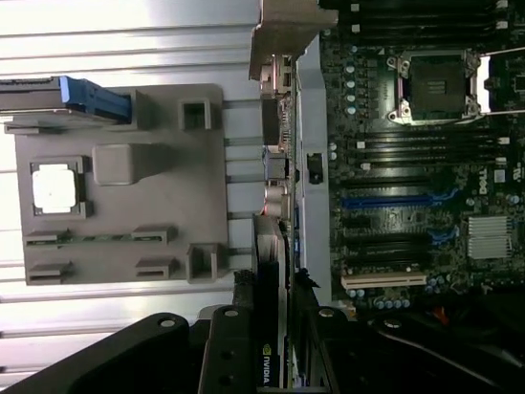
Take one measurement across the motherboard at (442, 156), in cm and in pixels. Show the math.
Physical span ≈ 30.4 cm
Edges: (440, 1), (444, 292)
Span in the image = sqrt((444 - 440)^2 + (292 - 1)^2) = 291 px
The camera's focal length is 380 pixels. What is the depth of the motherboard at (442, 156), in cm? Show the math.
Distance from the camera = focal length * physical span / span in the image = 380 * 30.4 / 291 = 39.7 cm
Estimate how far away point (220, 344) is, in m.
0.088
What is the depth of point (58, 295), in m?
0.409
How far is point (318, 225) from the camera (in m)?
0.240
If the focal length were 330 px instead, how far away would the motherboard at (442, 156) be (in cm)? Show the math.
Distance from the camera = focal length * physical span / span in the image = 330 * 30.4 / 291 = 34.5 cm
